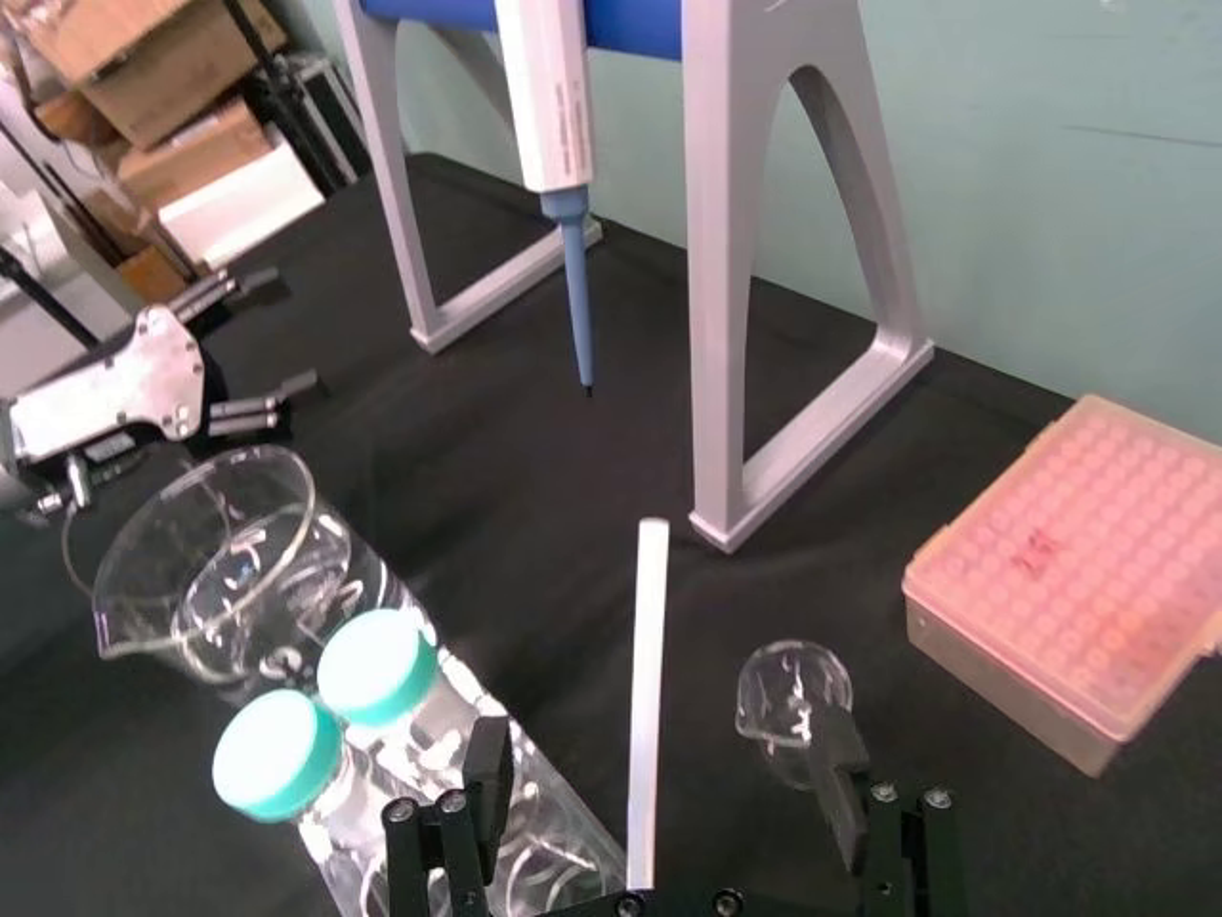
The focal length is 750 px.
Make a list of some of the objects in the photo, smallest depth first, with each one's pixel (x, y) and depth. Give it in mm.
white plastic stick: [652, 545]; 169 mm
clear bottle with teal cap: [283, 757]; 211 mm
clear bottle with teal cap: [398, 698]; 219 mm
gray pipette stand: [737, 54]; 226 mm
pink pipette tip box: [1081, 587]; 251 mm
white and blue pipette: [543, 41]; 260 mm
small glass beaker: [785, 688]; 281 mm
small glass beaker: [235, 574]; 320 mm
brown cardboard box: [170, 77]; 1447 mm
brown cardboard box: [214, 146]; 1467 mm
brown cardboard box: [147, 272]; 1897 mm

